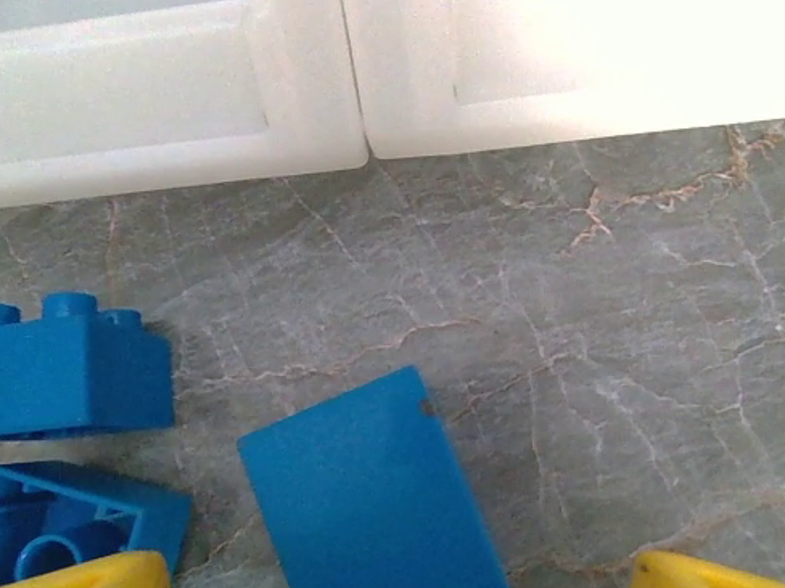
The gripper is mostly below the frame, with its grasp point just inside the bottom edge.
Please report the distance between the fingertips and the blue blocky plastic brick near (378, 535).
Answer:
Something like 0.8 centimetres.
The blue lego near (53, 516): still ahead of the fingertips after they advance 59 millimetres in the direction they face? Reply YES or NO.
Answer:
NO
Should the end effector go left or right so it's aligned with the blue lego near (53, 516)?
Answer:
I'd say left.
